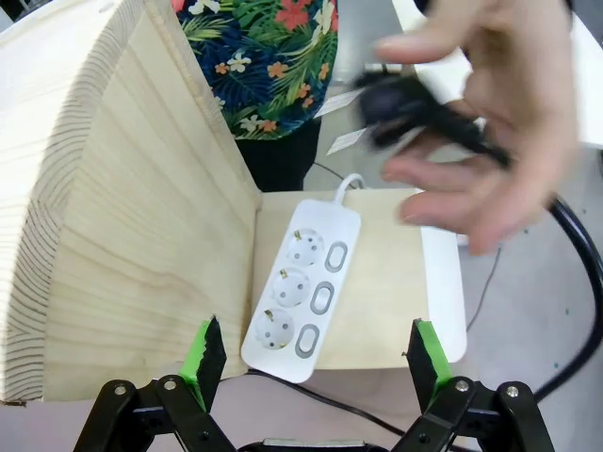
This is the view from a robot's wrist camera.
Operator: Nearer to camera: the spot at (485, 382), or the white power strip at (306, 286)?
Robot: Looks like the white power strip at (306, 286).
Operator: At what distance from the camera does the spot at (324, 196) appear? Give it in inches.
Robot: The camera is 14.4 inches from the spot at (324, 196).
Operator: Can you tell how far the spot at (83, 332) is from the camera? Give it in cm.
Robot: Depth: 10.4 centimetres.
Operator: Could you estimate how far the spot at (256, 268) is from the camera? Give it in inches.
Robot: Around 14.3 inches.
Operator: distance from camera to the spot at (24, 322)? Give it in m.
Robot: Maybe 0.075 metres.
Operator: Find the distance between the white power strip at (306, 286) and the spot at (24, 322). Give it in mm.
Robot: My estimate is 257 millimetres.
